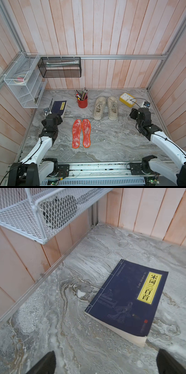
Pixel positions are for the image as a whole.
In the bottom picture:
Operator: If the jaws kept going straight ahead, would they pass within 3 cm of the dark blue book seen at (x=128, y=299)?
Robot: nope
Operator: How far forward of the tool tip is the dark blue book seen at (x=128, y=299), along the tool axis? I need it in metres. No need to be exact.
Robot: 0.15 m
